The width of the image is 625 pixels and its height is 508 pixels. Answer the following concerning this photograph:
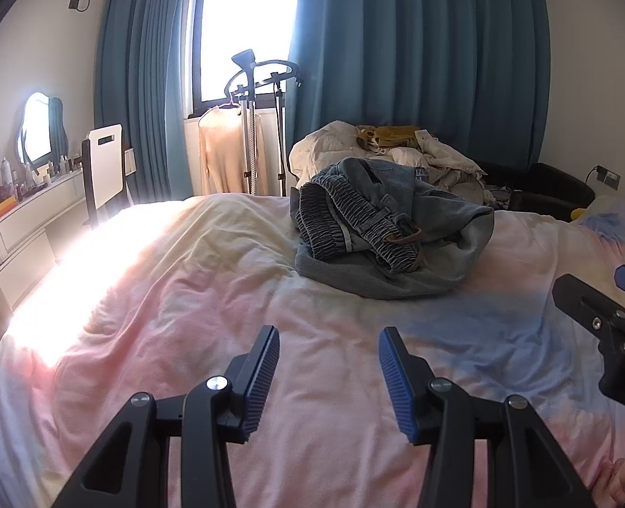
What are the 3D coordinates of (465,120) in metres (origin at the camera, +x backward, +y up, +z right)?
(-1.264, 0.801, 0.889)

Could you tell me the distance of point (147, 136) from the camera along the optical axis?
1341 mm

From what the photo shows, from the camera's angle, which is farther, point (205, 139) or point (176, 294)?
point (205, 139)

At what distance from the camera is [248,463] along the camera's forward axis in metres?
0.165

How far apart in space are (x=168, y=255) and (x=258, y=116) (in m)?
1.096

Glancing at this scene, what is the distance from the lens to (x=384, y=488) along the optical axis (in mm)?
146

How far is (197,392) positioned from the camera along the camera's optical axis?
7.0 cm

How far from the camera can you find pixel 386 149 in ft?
3.623

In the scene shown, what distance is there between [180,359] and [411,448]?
237 millimetres

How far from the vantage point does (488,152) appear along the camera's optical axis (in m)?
1.398

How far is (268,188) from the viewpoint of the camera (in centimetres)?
152.8

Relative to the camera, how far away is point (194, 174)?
1.537 m

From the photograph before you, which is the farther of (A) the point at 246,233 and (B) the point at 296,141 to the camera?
(B) the point at 296,141

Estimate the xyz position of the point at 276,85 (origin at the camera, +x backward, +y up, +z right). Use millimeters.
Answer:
(-1034, 751, -168)

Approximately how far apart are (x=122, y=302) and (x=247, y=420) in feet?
1.171

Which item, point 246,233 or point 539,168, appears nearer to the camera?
point 246,233

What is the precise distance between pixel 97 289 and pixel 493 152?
199.9 cm

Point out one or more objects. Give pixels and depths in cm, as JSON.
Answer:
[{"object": "pastel bedspread", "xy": [186, 298], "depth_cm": 31.7}]
